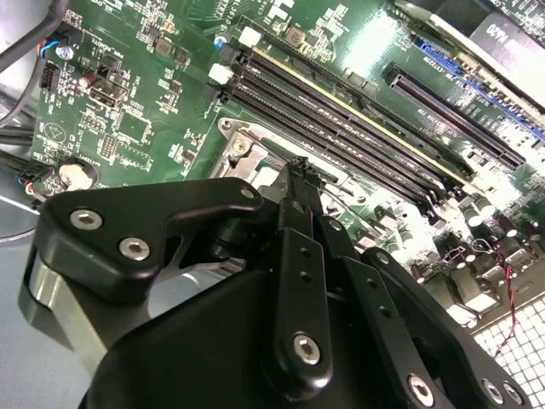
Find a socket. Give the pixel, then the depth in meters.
(243, 144), 0.186 m
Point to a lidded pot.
Not in frame
